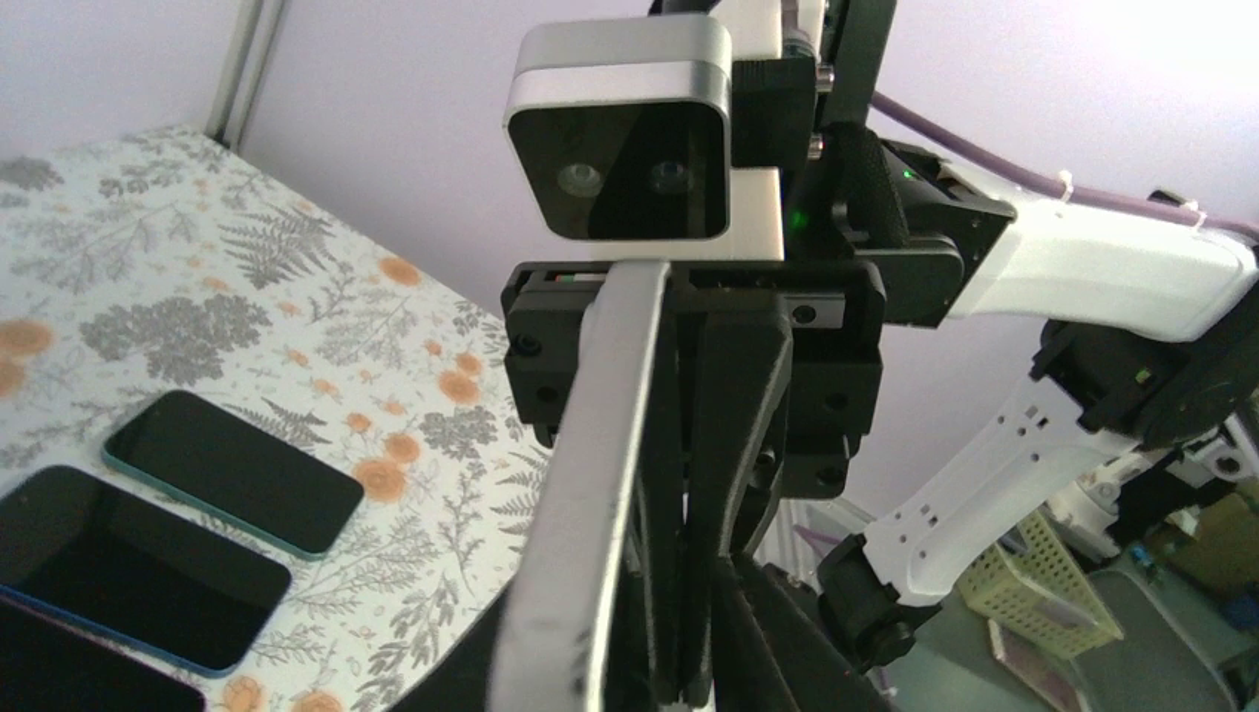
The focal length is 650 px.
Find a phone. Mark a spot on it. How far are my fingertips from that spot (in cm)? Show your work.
Where the fingertips would meet: pixel (644, 586), depth: about 9.5 cm
Phone: pixel (116, 567), depth: about 33.7 cm
Forward = object depth - fingertip depth = 33.7 - 9.5 = 24.2 cm
Right of the fingertips: about -27.6 cm
Down from the fingertips: about 7.9 cm
Total distance = sqrt(forward^2 + right^2 + down^2) = sqrt(24.2^2 + (-27.6)^2 + 7.9^2) = 37.5 cm
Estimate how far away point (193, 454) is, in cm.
40.7
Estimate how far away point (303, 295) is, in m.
0.585
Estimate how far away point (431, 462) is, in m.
0.527
